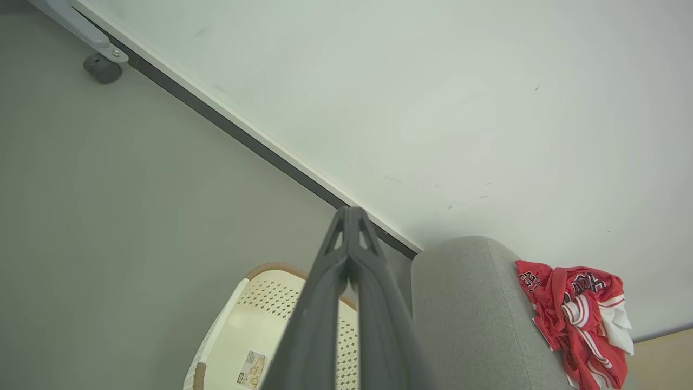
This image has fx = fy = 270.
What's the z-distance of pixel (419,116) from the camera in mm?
606 millimetres
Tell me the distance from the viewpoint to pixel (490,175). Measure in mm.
682 millimetres
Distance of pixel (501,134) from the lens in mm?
611 millimetres
